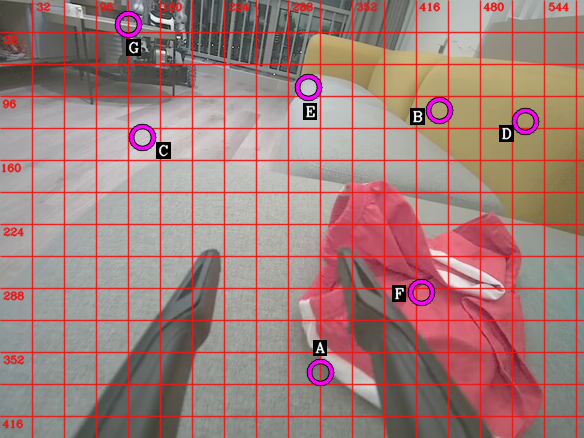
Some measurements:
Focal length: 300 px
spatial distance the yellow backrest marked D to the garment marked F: 0.83 m
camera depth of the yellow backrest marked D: 0.83 m
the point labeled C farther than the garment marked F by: 1.25 m
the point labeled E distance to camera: 1.97 m
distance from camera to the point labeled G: 1.85 m
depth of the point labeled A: 0.21 m
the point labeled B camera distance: 1.35 m
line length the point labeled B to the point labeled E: 0.91 m
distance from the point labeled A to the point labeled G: 2.37 m
